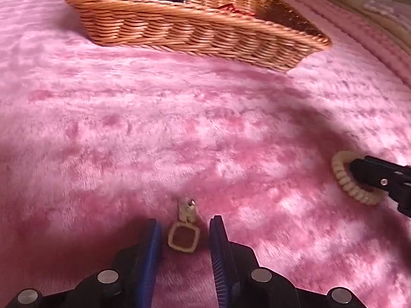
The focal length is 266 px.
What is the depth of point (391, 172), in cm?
15.5
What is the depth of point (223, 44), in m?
0.258
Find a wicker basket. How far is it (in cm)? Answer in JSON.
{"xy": [187, 27], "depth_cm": 23.1}
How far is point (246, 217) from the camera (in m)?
0.143
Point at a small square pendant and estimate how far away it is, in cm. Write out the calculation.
Position in the image: (182, 241)
Edges: (174, 222), (200, 229)
Apparent size = √((200 − 174)² + (229 − 222)²) = 27 px
Real size ≈ 1.3 cm
Distance = focal length × real size / apparent size = 266 × 1.3 / 27 = 12.8 cm
